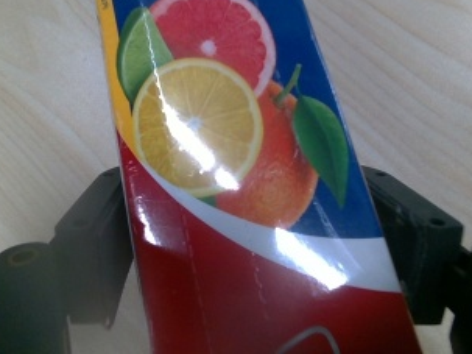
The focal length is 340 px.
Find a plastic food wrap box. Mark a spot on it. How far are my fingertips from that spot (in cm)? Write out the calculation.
Where the fingertips would meet: pixel (236, 186), depth ~ 11.2 cm
Plastic food wrap box: pixel (268, 276), depth ~ 5.5 cm
Ahead = object depth - fingertip depth = 5.5 - 11.2 = -5.7 cm
Right of the fingertips ~ 0.1 cm
Down from the fingertips ~ 1.1 cm
Total distance = sqrt(ahead**2 + right**2 + down**2) = sqrt((-5.7)**2 + 0.1**2 + 1.1**2) = 5.8 cm
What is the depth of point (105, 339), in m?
0.114
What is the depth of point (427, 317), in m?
0.071
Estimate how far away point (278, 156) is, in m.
0.069
